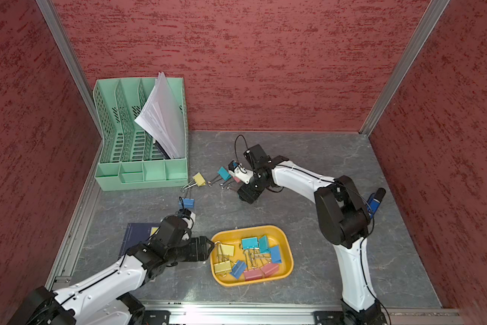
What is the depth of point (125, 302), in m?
0.655
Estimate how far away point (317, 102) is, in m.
1.149
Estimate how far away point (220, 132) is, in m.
1.243
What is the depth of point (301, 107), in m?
1.170
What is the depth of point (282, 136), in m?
1.224
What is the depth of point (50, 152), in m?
0.889
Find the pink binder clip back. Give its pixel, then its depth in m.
(256, 274), 0.845 m
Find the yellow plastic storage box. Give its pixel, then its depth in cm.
(251, 255), 87.8 cm
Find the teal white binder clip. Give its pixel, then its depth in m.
(247, 243), 0.891 m
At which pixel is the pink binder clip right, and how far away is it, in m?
(270, 269), 0.831 m
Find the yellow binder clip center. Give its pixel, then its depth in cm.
(221, 266), 83.5 cm
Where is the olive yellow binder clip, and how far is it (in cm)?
(225, 250), 86.7 cm
